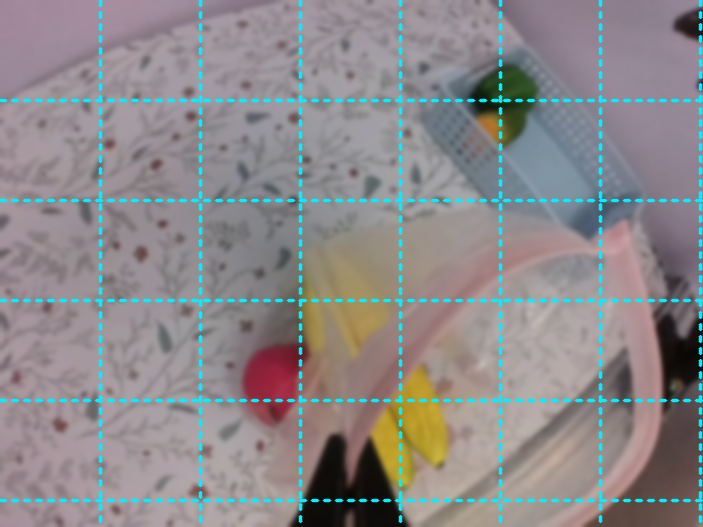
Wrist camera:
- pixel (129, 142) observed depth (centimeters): 37.7
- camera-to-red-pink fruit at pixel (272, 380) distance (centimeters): 28.2
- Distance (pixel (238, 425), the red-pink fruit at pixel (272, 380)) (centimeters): 9.1
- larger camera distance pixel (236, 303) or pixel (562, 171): pixel (562, 171)
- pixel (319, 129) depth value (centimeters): 42.9
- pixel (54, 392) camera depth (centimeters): 29.1
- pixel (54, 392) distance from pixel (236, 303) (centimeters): 22.8
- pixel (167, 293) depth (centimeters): 34.6
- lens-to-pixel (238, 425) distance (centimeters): 32.7
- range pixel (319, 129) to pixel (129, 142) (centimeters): 23.1
